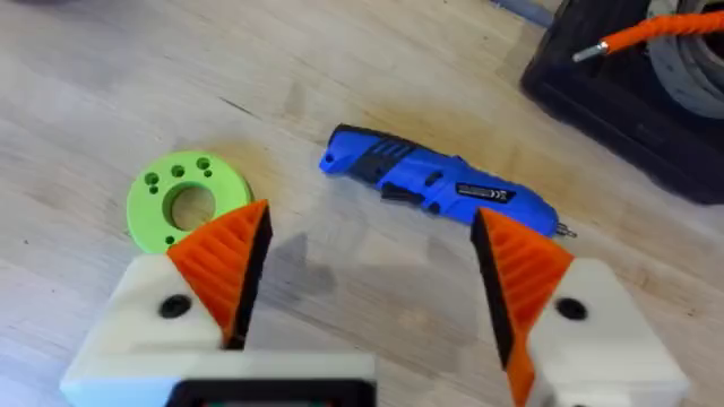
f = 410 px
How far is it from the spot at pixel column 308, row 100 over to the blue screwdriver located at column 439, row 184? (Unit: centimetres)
14.0 cm

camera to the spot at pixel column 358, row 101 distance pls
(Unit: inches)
14.9 in

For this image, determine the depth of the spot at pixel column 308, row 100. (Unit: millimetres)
370 mm

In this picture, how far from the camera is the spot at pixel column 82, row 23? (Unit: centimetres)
34.9 cm

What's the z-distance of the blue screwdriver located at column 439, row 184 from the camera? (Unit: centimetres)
33.1 cm

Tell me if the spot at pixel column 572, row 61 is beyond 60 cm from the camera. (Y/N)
N

